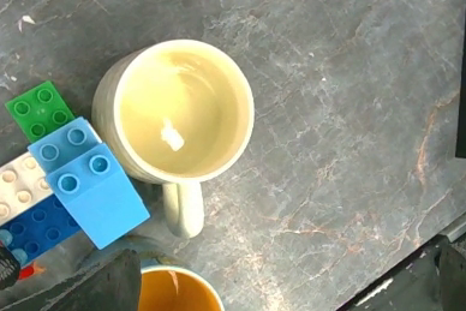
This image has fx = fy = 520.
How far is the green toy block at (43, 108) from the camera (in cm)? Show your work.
Real size ≈ 3.1 cm
Edges: (18, 123), (62, 98)
Size in the image = √((62 − 18)² + (123 − 98)²) = 51 px
Distance from the camera = focal length × real size / size in the image = 520 × 3.1 / 51 = 31.6 cm
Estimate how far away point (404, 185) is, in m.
0.508
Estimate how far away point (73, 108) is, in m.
0.376
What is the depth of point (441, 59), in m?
0.514
